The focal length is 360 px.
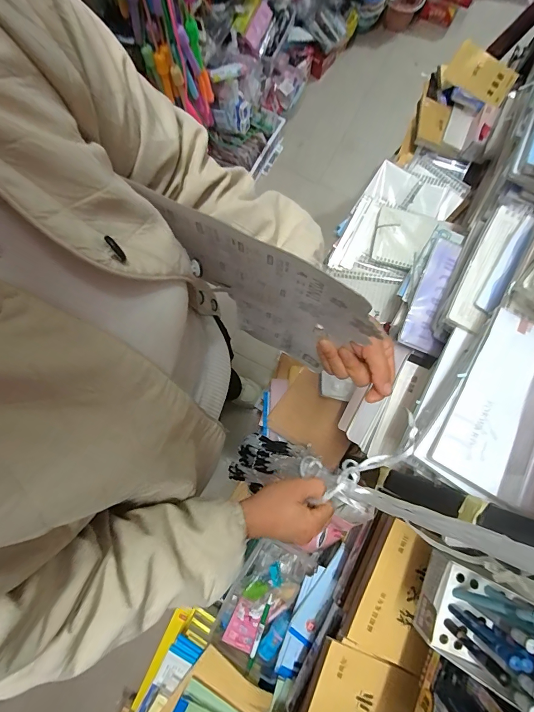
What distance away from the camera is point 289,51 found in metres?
1.338

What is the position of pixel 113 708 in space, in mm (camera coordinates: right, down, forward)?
(-500, 1143, 1161)

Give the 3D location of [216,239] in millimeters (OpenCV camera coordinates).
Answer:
(-42, -96, 293)

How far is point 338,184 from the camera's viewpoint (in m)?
1.603

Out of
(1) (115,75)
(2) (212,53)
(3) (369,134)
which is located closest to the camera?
(1) (115,75)

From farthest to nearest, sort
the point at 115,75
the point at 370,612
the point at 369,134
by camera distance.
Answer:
the point at 369,134 → the point at 370,612 → the point at 115,75

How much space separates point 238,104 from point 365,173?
0.606 m

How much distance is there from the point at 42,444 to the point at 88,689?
1.543 m

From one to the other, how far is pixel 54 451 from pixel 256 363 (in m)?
1.111

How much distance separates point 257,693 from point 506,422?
69.8 cm

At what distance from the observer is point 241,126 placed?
1255 mm

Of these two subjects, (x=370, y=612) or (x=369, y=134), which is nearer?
(x=370, y=612)

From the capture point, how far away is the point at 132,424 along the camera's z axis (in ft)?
0.783

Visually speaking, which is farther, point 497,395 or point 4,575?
point 497,395

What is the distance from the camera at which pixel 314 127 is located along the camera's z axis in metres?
1.557

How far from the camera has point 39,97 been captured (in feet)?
0.609

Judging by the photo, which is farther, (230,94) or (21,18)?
(230,94)

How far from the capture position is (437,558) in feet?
1.372

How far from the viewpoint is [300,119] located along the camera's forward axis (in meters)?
1.561

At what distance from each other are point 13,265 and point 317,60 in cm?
170.0

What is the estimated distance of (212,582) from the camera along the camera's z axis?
37.3cm

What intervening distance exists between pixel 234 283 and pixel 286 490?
0.806 ft

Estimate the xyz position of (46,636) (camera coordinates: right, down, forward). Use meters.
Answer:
(-0.160, 0.202, 0.259)
